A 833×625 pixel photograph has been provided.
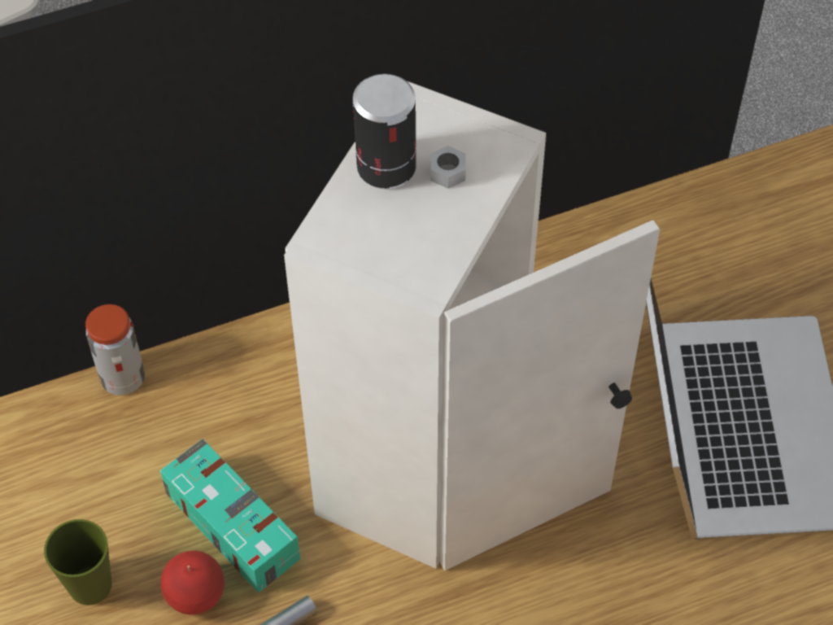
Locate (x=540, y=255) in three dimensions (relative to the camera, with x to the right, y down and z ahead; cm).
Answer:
(18.6, -8.5, 260.0)

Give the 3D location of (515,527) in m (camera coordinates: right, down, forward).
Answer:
(0.132, 0.288, 2.316)

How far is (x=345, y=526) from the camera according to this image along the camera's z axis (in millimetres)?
2346

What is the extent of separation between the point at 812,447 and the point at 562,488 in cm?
37.6

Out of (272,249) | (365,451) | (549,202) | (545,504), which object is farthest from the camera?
(549,202)

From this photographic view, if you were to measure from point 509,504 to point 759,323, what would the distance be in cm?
51.9

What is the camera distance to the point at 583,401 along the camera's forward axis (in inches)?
83.32

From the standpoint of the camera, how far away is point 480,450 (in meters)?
2.081

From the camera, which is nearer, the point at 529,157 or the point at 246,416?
the point at 529,157

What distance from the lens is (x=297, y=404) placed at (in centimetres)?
245.9

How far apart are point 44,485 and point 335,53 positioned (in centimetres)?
75.4

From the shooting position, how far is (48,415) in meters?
2.451

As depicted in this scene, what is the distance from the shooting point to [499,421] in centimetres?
204.6

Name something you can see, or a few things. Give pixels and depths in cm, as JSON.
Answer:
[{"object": "jar", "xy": [115, 349], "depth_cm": 236.5}, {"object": "can", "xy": [385, 131], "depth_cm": 181.7}]

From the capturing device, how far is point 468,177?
1.913 metres

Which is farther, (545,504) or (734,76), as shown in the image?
(734,76)

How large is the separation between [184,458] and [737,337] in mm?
811

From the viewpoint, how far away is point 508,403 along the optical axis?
2021 millimetres
